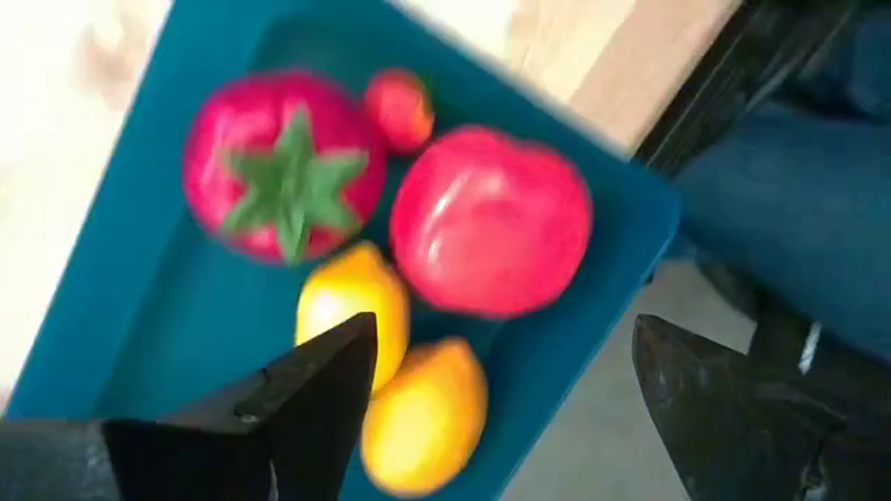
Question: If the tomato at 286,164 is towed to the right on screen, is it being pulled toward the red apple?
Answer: yes

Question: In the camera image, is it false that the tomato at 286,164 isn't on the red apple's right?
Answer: no

